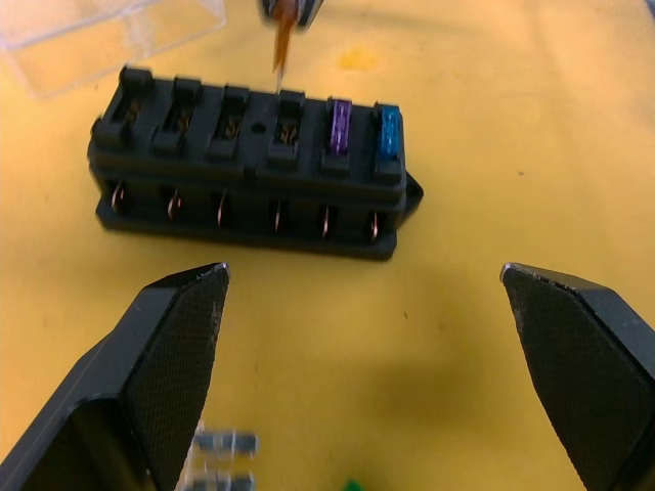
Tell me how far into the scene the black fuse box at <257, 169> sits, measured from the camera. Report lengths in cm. I'd say 12.0 centimetres.
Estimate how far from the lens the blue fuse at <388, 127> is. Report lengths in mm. That's 129 millimetres.
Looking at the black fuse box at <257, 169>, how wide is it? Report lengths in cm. Probably around 5.1 centimetres.
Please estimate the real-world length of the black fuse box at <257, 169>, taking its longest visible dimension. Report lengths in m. Around 0.108 metres long.
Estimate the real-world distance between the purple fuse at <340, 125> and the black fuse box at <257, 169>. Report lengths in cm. About 3.0 centimetres, straight-line.
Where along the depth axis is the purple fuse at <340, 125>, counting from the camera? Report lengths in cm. About 12.6 centimetres from the camera.
